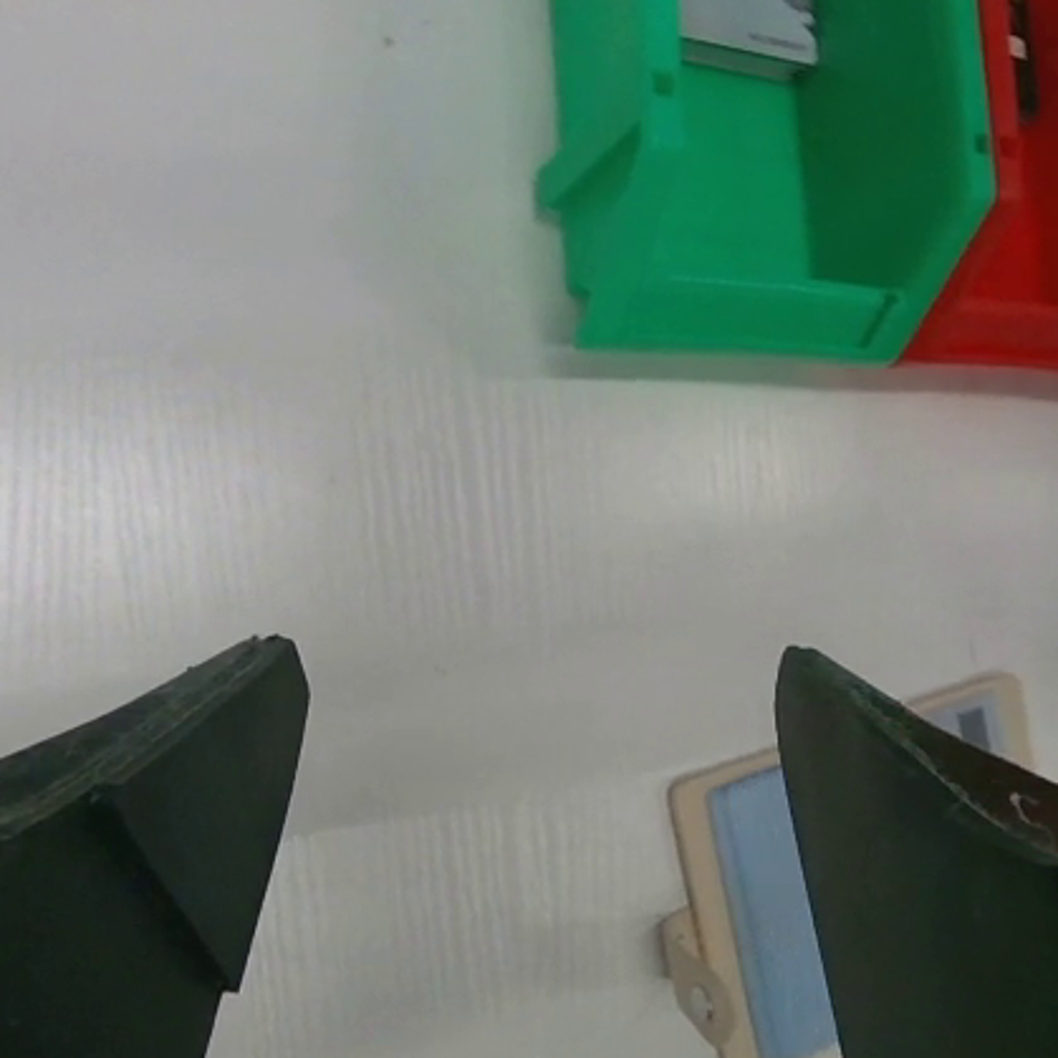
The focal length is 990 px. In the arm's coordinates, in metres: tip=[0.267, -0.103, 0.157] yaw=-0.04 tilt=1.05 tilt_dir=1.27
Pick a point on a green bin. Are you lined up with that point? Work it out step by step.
Green bin: pixel (743, 213)
Going straight down, the gripper lands at: (340, 654)
Offset right in the picture ~ 0.137 m
Offset up in the picture ~ 0.158 m
Picture right, in the arm's axes = (cos(yaw), sin(yaw)) = (cos(-0.04), sin(-0.04)) = (0.999, -0.040)
Picture up, in the arm's axes = (-sin(yaw), cos(yaw)) = (0.040, 0.999)
Move = offset right * picture right + offset up * picture up = 0.137 * (0.999, -0.040) + 0.158 * (0.040, 0.999) = (0.143, 0.152) m
Goal = tip + move = (0.267, -0.103) + (0.143, 0.152) = (0.410, 0.049) m
Length of the move = sqrt(0.143**2 + 0.152**2) = 0.209 m
Lined up (within 0.02 m)? 0.209 >= 0.02, so no
